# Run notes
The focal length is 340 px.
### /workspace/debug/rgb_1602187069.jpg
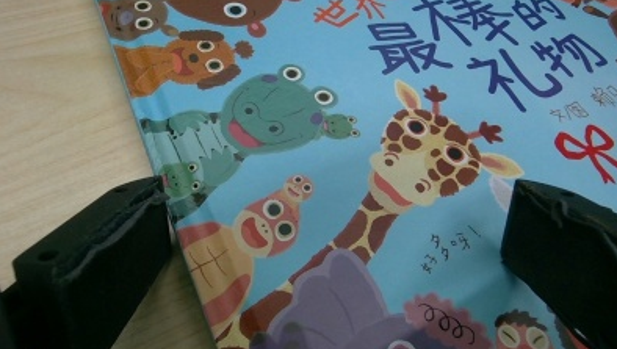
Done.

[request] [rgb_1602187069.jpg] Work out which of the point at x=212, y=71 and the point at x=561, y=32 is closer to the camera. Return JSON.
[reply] {"estimate": "point at x=212, y=71"}
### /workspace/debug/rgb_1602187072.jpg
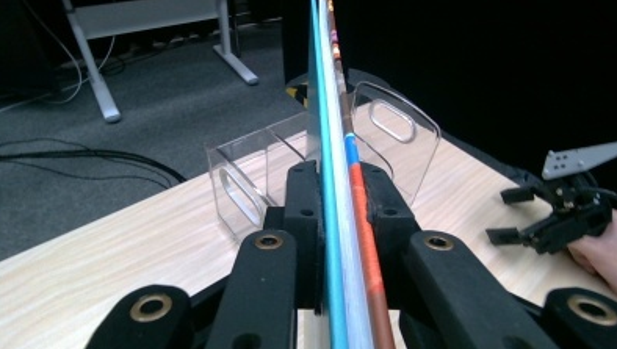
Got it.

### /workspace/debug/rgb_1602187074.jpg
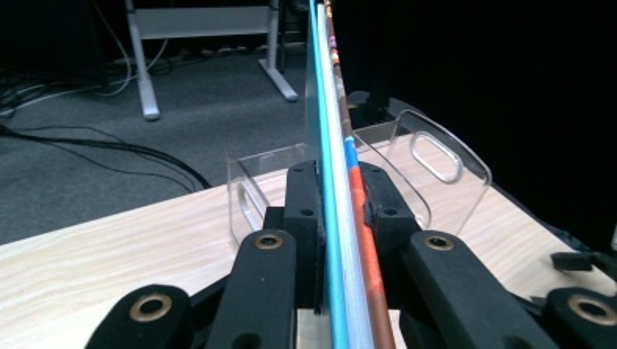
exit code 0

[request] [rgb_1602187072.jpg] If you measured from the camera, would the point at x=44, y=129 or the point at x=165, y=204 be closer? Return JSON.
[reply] {"estimate": "point at x=165, y=204"}
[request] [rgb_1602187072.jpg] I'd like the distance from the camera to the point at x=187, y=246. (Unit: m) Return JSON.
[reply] {"estimate_m": 0.427}
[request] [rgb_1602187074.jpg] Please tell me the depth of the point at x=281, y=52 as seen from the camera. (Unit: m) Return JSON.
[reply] {"estimate_m": 2.225}
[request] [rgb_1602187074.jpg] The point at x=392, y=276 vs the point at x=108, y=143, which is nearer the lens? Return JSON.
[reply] {"estimate": "point at x=392, y=276"}
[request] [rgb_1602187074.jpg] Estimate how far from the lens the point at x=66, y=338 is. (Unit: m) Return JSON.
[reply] {"estimate_m": 0.315}
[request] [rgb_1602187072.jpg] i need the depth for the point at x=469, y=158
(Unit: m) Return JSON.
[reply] {"estimate_m": 0.600}
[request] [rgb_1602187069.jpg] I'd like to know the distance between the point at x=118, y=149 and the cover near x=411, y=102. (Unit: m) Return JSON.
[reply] {"estimate_m": 0.098}
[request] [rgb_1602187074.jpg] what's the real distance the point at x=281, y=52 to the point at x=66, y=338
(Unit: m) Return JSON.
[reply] {"estimate_m": 2.137}
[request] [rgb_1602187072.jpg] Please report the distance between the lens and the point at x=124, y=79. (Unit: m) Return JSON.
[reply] {"estimate_m": 1.814}
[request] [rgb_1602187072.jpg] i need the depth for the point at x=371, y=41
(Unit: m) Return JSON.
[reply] {"estimate_m": 1.386}
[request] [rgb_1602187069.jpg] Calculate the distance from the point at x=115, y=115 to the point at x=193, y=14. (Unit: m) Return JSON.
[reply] {"estimate_m": 0.047}
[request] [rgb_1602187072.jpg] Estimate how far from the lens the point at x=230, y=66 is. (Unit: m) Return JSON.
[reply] {"estimate_m": 1.994}
